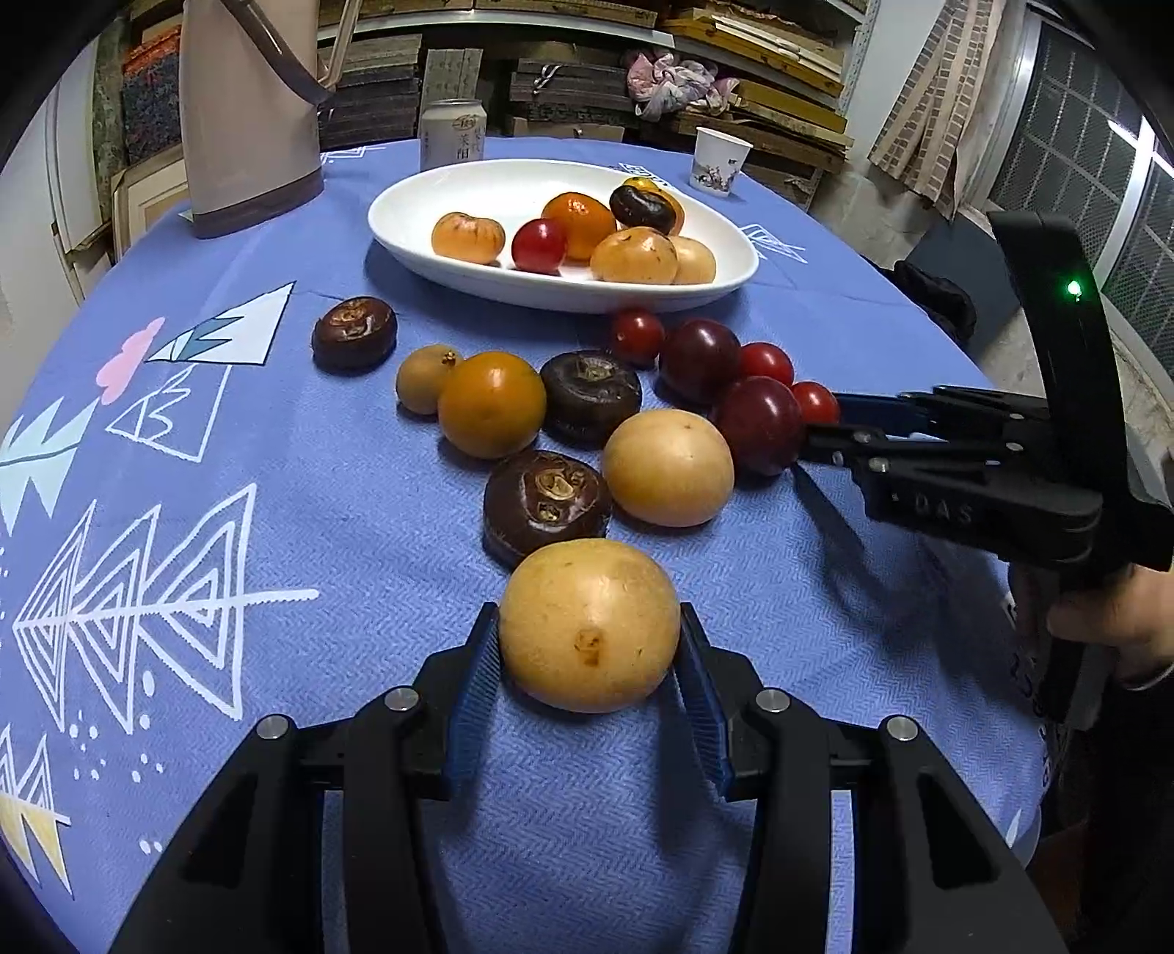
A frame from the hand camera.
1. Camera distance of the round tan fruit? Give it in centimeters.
9.4
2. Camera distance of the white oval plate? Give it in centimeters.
28.3
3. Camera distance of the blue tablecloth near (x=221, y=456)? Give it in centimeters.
14.2
